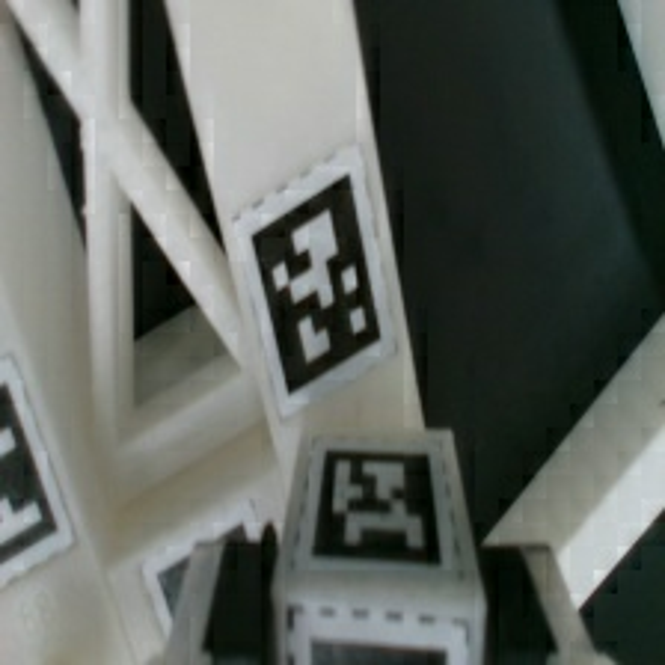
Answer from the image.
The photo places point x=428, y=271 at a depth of 19.4 centimeters.
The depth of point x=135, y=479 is 15.2 centimeters.
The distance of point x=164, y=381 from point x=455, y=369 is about 11.8 centimeters.
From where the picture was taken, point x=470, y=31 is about 17.7 centimeters away.
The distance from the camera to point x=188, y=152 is 17.7 centimeters.
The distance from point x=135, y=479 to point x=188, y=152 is 7.0 centimeters.
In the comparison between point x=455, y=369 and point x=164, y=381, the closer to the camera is point x=164, y=381.
